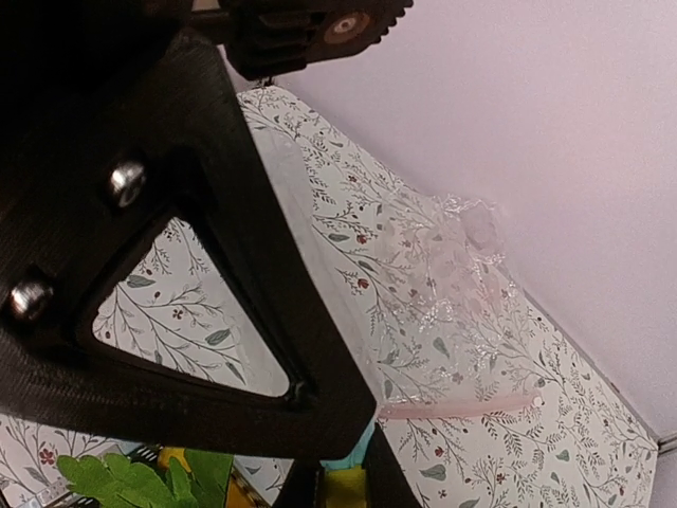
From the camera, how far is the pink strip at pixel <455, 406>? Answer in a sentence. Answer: The scene depth at the pink strip at pixel <455, 406> is 39 cm.
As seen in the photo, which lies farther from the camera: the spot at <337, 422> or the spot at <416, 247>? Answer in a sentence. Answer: Ranking the spot at <337, 422> and the spot at <416, 247> by depth, the farther comes out as the spot at <416, 247>.
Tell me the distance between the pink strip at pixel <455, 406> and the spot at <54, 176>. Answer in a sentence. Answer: A string stretched from the pink strip at pixel <455, 406> to the spot at <54, 176> would measure 44 cm.
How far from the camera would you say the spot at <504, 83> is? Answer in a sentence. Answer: The spot at <504, 83> appears at a camera distance of 46 cm.
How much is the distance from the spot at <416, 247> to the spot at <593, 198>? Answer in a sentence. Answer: Between the spot at <416, 247> and the spot at <593, 198>, the distance is 29 cm.
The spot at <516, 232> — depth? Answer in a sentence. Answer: The depth of the spot at <516, 232> is 55 cm.
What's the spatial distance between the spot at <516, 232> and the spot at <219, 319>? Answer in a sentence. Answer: Measured point to point, the spot at <516, 232> and the spot at <219, 319> are 47 cm apart.
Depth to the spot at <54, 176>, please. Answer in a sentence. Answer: The z-distance from the camera to the spot at <54, 176> is 3 cm.
